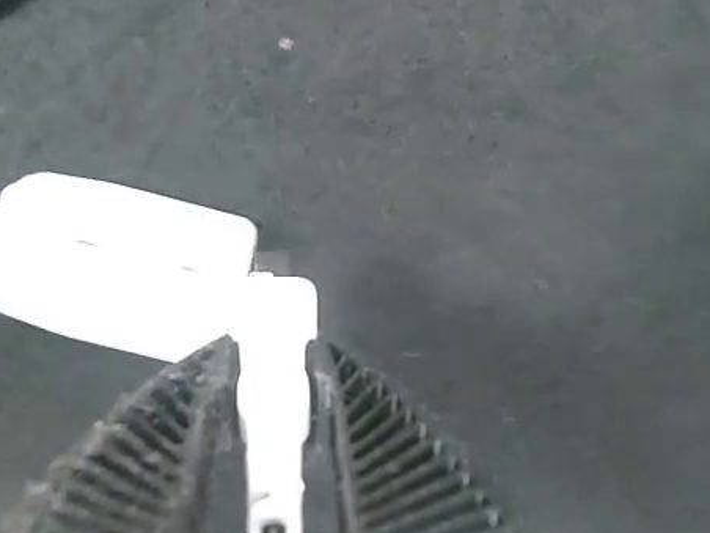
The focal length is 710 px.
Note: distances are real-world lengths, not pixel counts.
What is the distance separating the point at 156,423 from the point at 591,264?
4.25 inches

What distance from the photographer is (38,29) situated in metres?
0.14

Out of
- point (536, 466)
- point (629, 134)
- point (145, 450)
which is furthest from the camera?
point (536, 466)

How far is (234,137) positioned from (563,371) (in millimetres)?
96

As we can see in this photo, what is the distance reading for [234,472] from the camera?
17.3cm

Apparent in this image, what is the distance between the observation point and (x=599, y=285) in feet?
0.56

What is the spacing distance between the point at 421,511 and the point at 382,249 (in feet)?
0.26

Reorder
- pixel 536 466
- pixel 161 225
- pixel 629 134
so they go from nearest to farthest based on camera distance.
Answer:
pixel 161 225, pixel 629 134, pixel 536 466

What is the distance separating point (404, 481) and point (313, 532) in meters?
0.10

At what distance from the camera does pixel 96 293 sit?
137 mm

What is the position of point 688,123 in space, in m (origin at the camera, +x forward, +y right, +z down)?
(0.160, 0.072, -0.031)

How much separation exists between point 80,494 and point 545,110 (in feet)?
0.39

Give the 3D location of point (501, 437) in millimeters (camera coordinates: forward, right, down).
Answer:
(180, 36, 42)

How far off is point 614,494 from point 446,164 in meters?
0.10

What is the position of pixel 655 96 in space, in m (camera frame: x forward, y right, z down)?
(0.157, 0.064, -0.036)

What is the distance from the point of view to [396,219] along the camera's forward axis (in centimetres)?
16.0

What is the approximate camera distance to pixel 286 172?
0.504ft

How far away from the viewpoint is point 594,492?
7.37 inches

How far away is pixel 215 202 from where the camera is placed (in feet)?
0.51

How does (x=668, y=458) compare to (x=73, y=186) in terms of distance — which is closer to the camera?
(x=73, y=186)

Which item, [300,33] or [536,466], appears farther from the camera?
[536,466]

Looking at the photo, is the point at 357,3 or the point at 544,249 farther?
the point at 544,249

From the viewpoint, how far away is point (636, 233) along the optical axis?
16.6 cm
